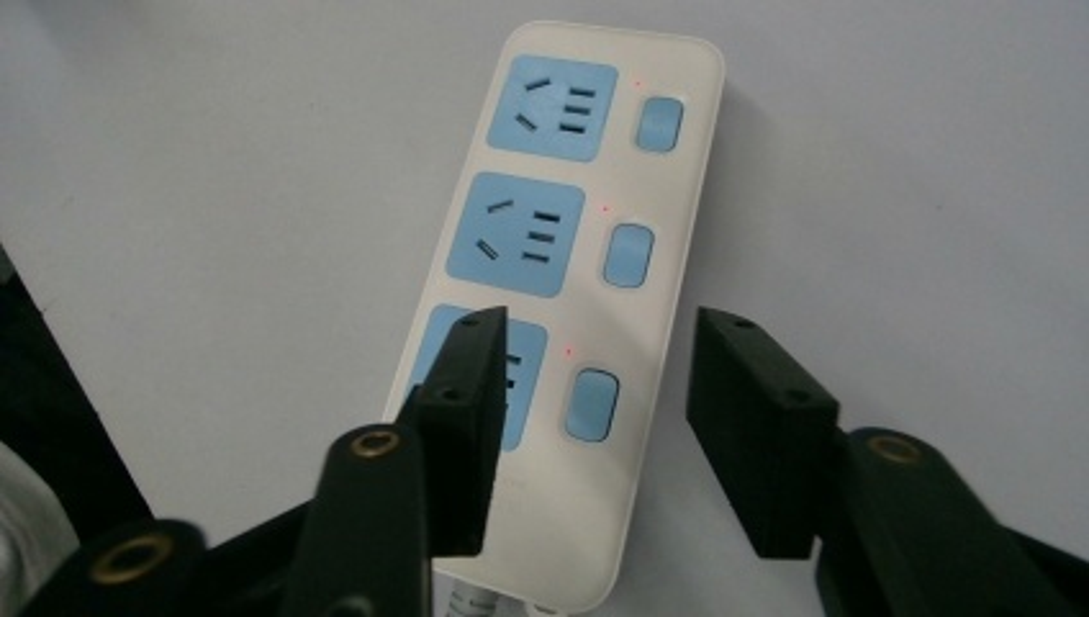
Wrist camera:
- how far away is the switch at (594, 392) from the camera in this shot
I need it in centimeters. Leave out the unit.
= 14.5
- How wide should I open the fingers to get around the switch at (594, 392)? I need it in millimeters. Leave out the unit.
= 11
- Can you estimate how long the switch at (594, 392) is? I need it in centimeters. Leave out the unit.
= 1.8
